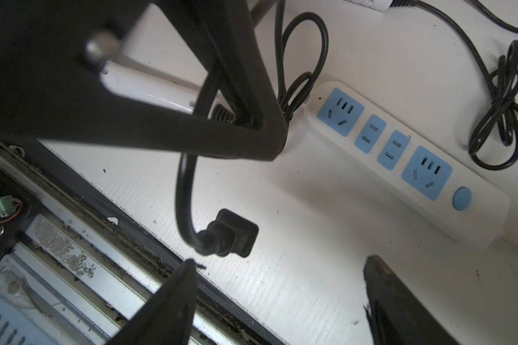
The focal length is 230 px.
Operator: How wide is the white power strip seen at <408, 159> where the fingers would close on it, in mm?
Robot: approx. 52 mm
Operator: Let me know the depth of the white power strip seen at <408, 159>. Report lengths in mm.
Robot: approx. 211 mm
